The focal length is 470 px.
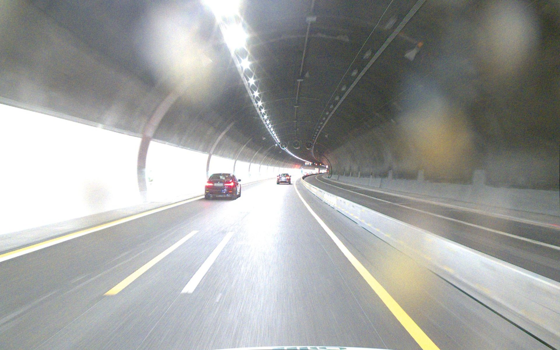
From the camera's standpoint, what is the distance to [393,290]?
6252 mm

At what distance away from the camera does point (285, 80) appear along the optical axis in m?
35.2

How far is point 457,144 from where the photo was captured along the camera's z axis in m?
26.2

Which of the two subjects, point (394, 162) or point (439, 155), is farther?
point (394, 162)

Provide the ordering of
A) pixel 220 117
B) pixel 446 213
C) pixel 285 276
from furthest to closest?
1. pixel 220 117
2. pixel 446 213
3. pixel 285 276

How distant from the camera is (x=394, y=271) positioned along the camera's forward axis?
289 inches

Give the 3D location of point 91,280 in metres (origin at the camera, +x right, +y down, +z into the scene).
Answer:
(-2.78, 1.48, 6.79)

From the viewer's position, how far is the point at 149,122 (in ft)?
73.5

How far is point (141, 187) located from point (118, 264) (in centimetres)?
1564

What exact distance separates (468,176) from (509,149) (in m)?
4.69

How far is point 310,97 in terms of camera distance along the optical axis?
4415 cm

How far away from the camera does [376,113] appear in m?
37.7

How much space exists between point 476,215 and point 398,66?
10.4 meters

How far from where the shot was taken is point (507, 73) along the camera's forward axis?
58.2ft

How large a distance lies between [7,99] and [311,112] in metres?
43.7

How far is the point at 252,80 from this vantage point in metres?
30.9

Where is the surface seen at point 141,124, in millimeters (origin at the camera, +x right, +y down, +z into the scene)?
(-6570, -2072, 21626)

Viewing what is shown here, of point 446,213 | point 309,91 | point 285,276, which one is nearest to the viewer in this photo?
point 285,276

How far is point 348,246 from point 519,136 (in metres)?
12.9

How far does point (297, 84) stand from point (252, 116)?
11356 mm

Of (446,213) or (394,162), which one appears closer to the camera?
(446,213)

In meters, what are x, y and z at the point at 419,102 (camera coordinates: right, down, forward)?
(7.96, -3.89, 27.72)

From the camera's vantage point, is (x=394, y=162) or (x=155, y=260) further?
(x=394, y=162)
